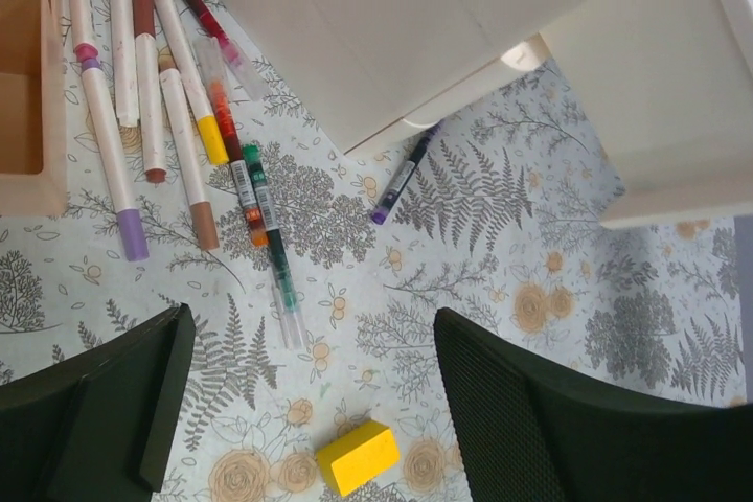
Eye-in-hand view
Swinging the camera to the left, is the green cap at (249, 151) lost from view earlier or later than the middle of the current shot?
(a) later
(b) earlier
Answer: a
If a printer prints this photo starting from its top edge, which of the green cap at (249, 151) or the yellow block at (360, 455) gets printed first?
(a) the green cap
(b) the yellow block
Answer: a
